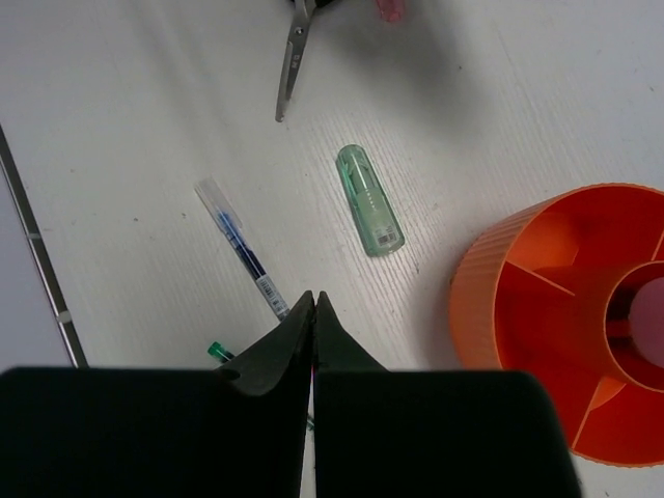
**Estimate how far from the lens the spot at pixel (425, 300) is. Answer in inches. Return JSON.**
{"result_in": 11.9}

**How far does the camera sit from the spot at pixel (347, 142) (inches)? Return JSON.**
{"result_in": 12.2}

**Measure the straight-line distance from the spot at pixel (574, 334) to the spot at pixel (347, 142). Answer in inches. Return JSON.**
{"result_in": 7.8}

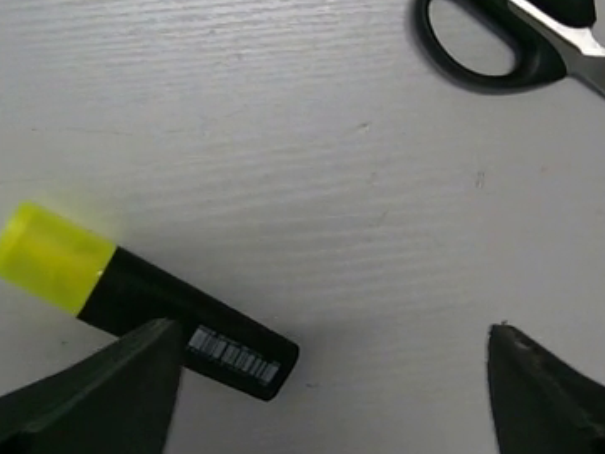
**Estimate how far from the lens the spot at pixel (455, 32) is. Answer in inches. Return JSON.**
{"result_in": 9.1}

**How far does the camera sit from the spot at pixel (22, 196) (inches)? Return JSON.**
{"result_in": 8.7}

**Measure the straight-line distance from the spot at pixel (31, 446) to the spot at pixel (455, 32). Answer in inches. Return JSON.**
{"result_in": 7.7}

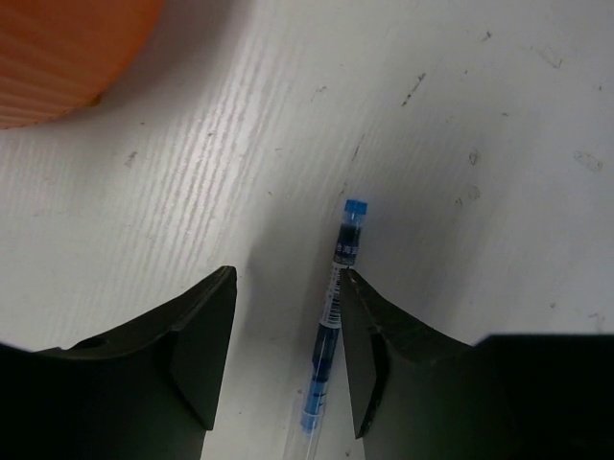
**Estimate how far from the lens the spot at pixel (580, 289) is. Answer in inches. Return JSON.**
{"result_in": 6.9}

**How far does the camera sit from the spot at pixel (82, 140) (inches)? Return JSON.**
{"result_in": 6.4}

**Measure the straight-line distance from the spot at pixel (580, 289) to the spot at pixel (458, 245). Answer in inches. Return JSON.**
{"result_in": 2.5}

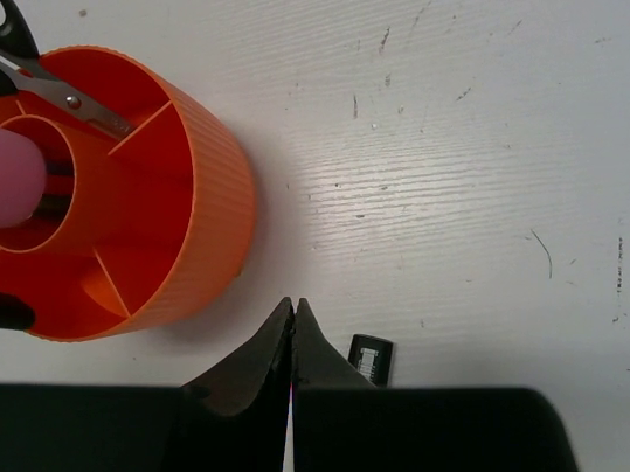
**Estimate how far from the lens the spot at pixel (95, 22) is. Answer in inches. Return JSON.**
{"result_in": 13.7}

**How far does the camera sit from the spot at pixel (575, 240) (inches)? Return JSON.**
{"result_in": 9.7}

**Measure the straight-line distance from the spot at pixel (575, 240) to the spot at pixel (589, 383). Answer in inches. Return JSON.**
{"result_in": 3.0}

